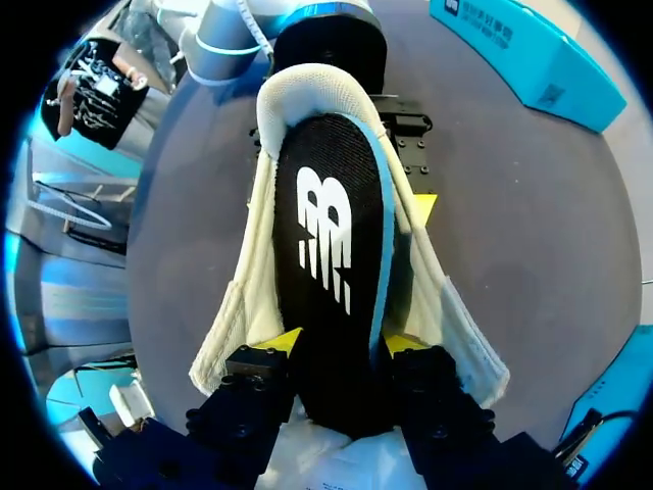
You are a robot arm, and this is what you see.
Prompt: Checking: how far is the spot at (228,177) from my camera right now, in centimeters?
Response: I'd estimate 20.0 centimeters.

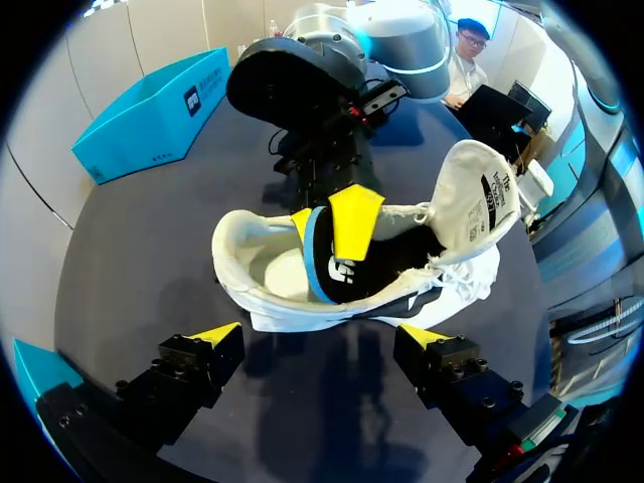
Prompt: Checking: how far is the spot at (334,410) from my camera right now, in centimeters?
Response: I'd estimate 16.0 centimeters.

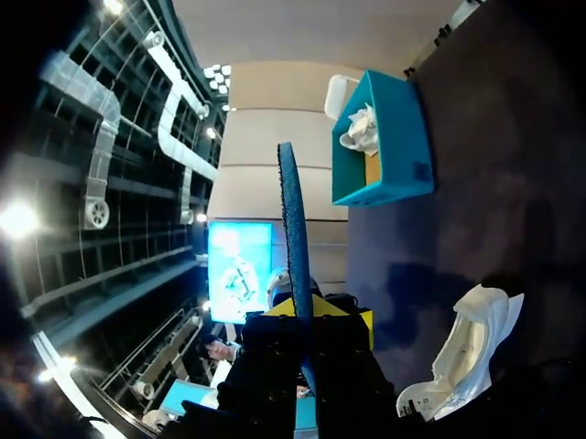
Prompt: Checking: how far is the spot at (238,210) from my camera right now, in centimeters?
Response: I'd estimate 189.5 centimeters.

